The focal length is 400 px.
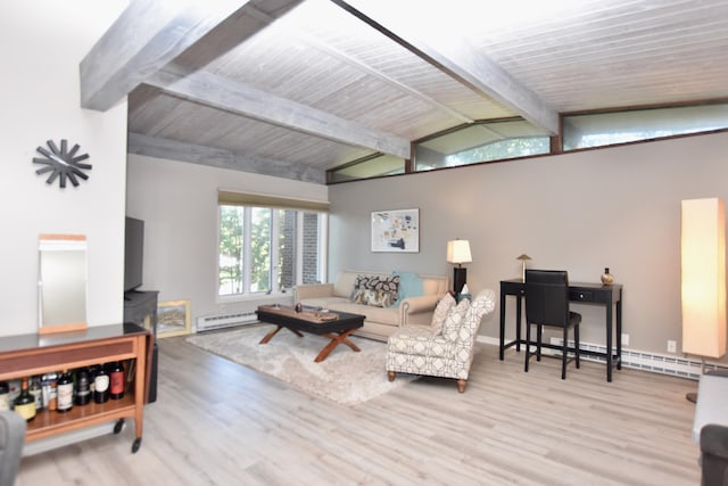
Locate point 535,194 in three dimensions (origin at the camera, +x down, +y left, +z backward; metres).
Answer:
(-0.57, -2.01, -4.75)

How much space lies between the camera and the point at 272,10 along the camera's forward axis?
2.92m

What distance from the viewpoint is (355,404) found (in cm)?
307

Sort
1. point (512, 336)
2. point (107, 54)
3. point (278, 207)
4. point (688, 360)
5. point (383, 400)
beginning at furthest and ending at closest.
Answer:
1. point (278, 207)
2. point (512, 336)
3. point (688, 360)
4. point (383, 400)
5. point (107, 54)

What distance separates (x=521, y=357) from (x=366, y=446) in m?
2.65

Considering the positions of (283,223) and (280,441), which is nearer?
(280,441)

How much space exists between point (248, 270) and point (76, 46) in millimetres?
4019

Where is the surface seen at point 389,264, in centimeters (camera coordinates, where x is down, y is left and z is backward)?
(33, -40, -626)

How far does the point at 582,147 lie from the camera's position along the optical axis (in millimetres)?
4434

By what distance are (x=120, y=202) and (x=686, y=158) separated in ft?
15.8

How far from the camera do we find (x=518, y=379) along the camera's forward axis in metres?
3.72

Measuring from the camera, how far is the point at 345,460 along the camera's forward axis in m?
2.29

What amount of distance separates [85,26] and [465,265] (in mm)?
4518

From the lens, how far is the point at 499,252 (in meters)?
5.05

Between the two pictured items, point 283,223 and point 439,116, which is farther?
point 283,223

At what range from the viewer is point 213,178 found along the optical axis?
5699 millimetres

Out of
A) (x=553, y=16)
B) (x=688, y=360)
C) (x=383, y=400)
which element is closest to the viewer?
(x=553, y=16)

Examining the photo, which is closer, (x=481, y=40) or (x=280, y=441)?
(x=280, y=441)

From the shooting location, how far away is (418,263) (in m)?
5.91

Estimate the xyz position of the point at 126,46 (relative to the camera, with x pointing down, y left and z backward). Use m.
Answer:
(-0.98, 1.18, -2.02)

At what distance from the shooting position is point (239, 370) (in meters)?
3.87

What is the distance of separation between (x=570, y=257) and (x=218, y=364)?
3918mm

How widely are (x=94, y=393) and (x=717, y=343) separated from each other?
4.52m
